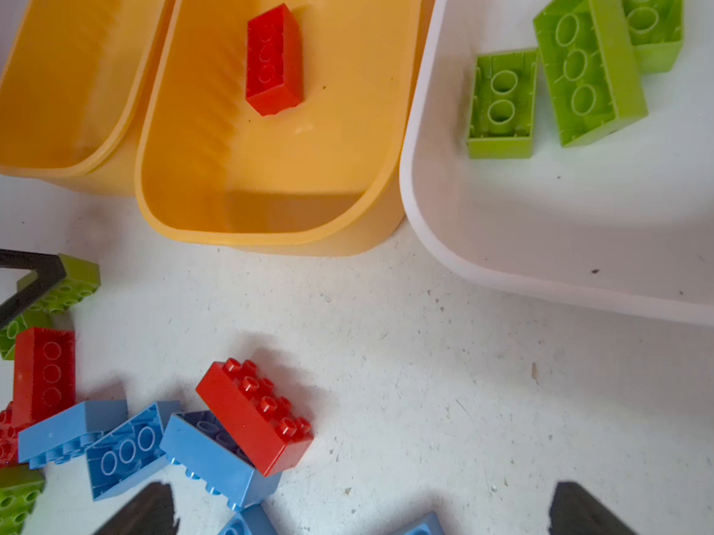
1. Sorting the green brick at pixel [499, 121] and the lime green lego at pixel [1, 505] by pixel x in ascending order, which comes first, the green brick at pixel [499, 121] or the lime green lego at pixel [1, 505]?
the lime green lego
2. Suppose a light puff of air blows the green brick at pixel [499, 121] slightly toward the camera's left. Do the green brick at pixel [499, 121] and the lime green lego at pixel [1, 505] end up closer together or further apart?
closer together
